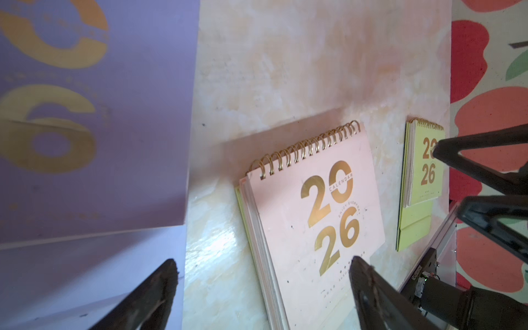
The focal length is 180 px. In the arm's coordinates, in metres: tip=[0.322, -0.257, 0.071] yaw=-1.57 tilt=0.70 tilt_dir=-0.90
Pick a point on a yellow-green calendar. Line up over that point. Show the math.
Yellow-green calendar: pixel (241, 204)
Spot straight below the gripper: (220, 227)
Gap right in the image ≈ 0.016 m
Gap up in the image ≈ 0.016 m
Image right, in the arm's axes = (cos(yaw), sin(yaw)) = (cos(-1.57), sin(-1.57)) = (0.001, -1.000)
Image up, in the arm's axes = (-sin(yaw), cos(yaw)) = (1.000, 0.001)
Move = gap right × image right + gap up × image up = 0.016 × (0.001, -1.000) + 0.016 × (1.000, 0.001) = (0.016, -0.016) m
Target = tip + move = (0.322, -0.257) + (0.016, -0.016) = (0.338, -0.273) m
Length of the move = √(0.016² + (-0.016)²) = 0.023 m
Lined up before moving (within 0.02 m)? 0.023 ≥ 0.02, so no
